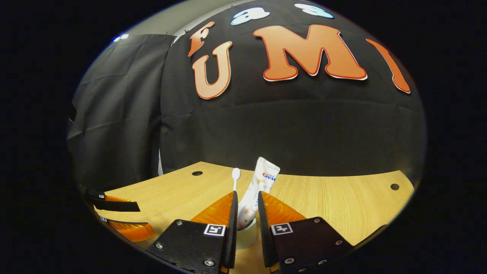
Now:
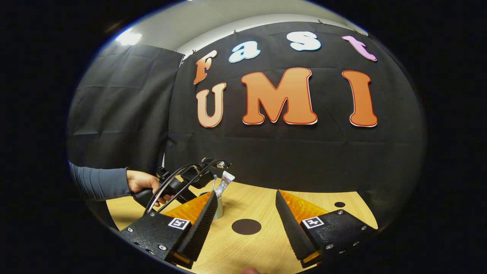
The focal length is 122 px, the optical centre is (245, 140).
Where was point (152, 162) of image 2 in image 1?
[144, 157]
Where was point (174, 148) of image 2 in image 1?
[171, 135]
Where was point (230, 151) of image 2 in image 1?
[249, 125]
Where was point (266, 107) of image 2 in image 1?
[298, 57]
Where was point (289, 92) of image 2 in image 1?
[323, 43]
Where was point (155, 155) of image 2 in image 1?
[146, 148]
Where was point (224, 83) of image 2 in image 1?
[229, 41]
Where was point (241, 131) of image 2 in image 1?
[262, 94]
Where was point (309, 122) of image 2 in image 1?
[359, 77]
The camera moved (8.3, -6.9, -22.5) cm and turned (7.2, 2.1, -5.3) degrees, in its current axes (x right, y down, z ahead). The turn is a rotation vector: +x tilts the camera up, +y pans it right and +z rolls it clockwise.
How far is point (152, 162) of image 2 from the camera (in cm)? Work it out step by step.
In image 1: (144, 157)
Lens distortion: too large to triangulate
Depth ≈ 74.1 cm
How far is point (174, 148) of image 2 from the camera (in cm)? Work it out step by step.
In image 1: (171, 135)
Lens distortion: too large to triangulate
Depth ≈ 88.5 cm
